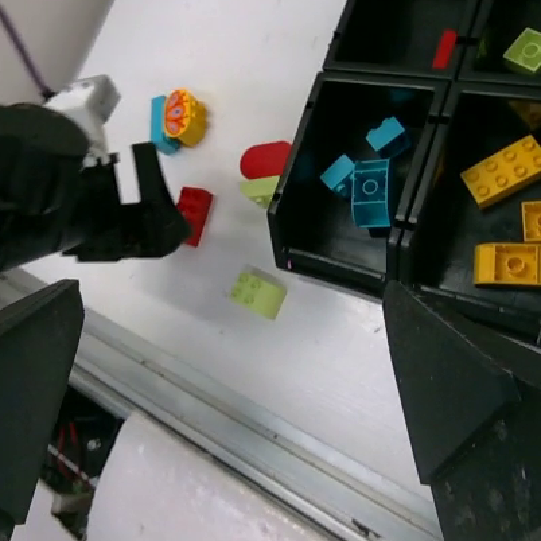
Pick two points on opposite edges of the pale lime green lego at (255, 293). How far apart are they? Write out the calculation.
True size ≈ 4.9 cm
Opposite edges: (234, 284), (280, 305)
Size in the image = √((280 - 234)² + (305 - 284)²) = 51 px
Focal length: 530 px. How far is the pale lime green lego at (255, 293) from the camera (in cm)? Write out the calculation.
Distance = focal length × true size / size in the image = 530 × 4.9 / 51 = 50.9 cm
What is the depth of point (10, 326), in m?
0.107
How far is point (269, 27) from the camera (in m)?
0.626
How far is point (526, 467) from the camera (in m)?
0.072
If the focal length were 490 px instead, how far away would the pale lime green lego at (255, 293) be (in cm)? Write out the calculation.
Distance = focal length × true size / size in the image = 490 × 4.9 / 51 = 47.1 cm
